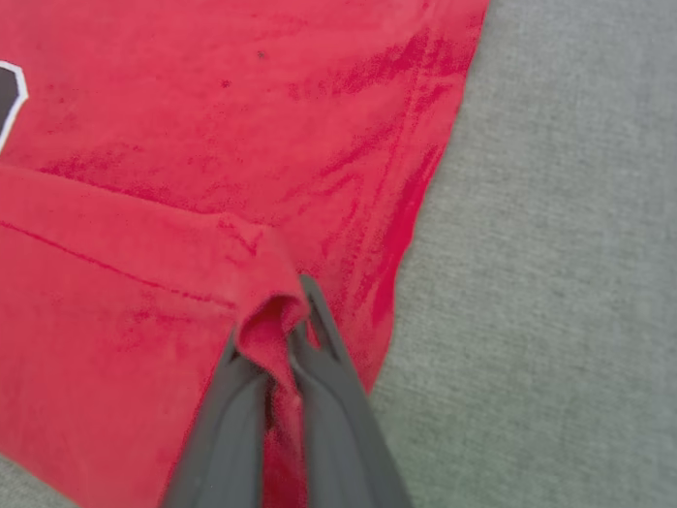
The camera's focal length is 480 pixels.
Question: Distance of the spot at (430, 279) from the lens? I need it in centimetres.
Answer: roughly 14.6 centimetres

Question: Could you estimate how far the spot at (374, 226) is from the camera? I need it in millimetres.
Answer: roughly 146 millimetres

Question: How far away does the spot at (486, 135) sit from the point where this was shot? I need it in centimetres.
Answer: roughly 16.9 centimetres

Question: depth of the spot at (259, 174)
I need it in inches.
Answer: roughly 6.1 inches

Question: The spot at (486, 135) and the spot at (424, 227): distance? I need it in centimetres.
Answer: roughly 4.3 centimetres

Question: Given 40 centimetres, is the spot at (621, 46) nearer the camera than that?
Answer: yep

